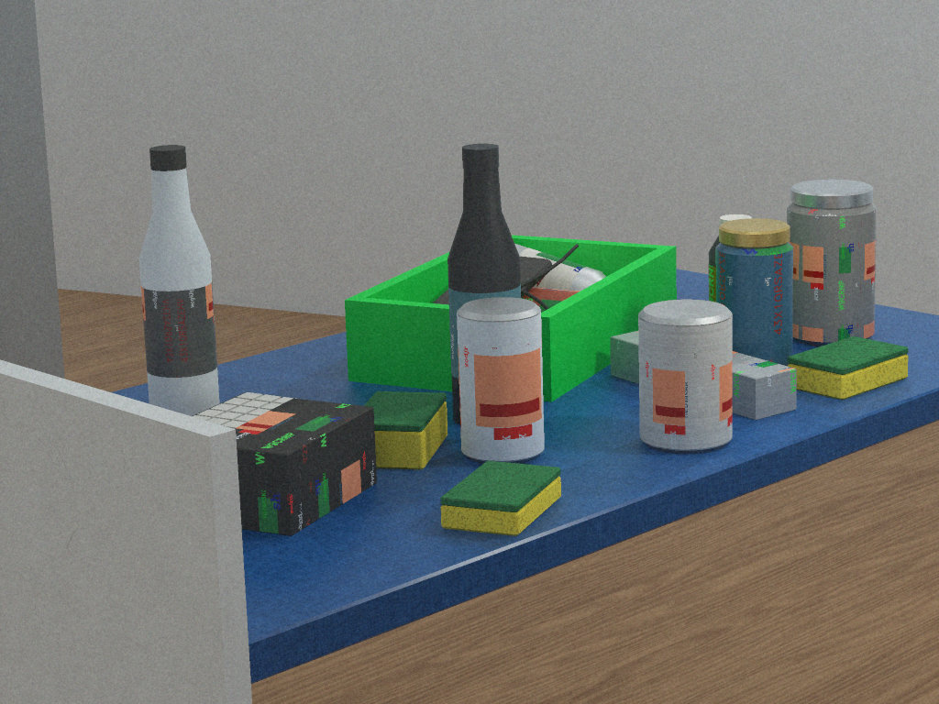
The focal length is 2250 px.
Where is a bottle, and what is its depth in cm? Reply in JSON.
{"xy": [177, 294], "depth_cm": 188.2}
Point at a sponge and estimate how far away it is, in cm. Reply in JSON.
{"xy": [501, 498], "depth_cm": 161.4}
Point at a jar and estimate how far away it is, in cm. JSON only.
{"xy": [833, 260], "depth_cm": 205.6}
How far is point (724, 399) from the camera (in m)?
1.780
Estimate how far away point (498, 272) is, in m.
1.836
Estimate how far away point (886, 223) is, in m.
4.394
